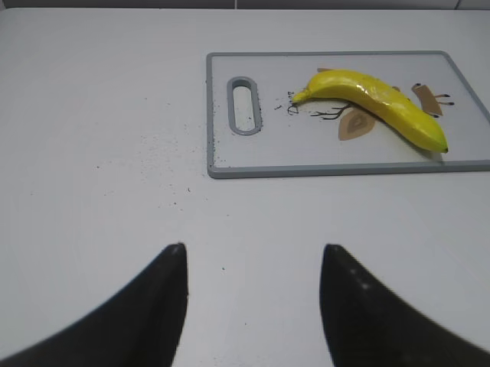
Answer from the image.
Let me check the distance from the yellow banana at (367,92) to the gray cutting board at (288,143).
11.8 cm
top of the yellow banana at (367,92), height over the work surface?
3.9 cm
